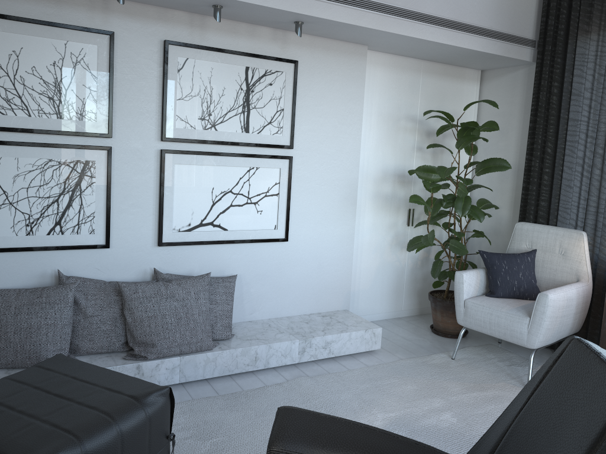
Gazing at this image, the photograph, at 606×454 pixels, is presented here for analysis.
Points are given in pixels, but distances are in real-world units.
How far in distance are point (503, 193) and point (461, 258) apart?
25.6 inches

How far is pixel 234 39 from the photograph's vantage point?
9.57 ft

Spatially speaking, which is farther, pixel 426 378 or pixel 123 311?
pixel 426 378

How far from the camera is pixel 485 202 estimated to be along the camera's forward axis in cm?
375

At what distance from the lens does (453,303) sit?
3.46m

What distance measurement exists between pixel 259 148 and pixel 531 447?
7.45 feet

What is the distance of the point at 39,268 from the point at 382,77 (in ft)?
7.87

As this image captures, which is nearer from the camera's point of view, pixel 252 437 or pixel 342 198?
pixel 252 437

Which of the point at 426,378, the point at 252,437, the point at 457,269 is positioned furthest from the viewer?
the point at 457,269

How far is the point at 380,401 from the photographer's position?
2.55m

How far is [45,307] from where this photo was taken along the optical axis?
7.84 feet

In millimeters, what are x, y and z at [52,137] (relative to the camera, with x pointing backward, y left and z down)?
(-2528, 1205, -331)

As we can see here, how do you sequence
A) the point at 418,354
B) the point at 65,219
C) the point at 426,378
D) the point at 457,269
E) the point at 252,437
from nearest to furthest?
the point at 252,437 → the point at 65,219 → the point at 426,378 → the point at 418,354 → the point at 457,269

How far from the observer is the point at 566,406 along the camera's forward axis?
41.3 inches

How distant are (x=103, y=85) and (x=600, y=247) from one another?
291 centimetres

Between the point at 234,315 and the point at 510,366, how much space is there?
1656mm

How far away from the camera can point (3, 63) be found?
2377 mm

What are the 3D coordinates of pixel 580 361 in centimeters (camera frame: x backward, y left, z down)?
(-108, -57, 32)

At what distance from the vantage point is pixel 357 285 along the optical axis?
3.68m

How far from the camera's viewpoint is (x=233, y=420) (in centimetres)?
229

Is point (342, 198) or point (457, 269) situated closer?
point (342, 198)

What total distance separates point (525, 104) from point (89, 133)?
9.40 ft

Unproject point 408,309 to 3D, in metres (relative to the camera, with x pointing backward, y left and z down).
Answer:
(-3.94, -0.79, 0.78)
